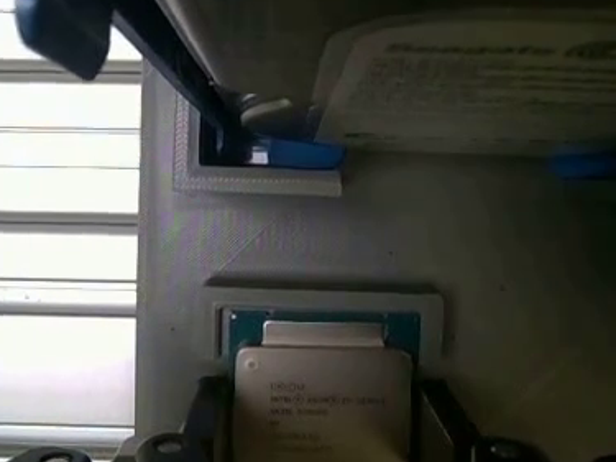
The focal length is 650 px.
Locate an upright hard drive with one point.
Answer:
(546,84)

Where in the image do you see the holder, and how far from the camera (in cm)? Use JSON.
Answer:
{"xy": [432, 324], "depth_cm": 15.7}

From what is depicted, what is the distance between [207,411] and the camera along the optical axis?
0.127 metres

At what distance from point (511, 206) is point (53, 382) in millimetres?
129

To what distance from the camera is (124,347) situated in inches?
6.78

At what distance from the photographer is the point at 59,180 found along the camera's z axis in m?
0.168

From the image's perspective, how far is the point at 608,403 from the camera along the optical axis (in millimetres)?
171

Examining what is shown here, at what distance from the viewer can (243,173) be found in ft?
0.424

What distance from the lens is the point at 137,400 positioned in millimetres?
166

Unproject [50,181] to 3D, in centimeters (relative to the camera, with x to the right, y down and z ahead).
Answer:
(-6.9, -1.3, 16.8)

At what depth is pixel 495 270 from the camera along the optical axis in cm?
16.6

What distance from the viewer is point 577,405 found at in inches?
6.72

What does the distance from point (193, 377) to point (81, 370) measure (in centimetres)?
3.3

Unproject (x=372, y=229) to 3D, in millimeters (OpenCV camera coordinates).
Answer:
(16, -1, 163)

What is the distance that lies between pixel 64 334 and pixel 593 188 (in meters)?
0.142

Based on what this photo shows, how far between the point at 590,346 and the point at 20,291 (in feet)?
0.491

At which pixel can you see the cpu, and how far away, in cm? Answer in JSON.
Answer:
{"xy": [326, 413], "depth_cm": 15.3}
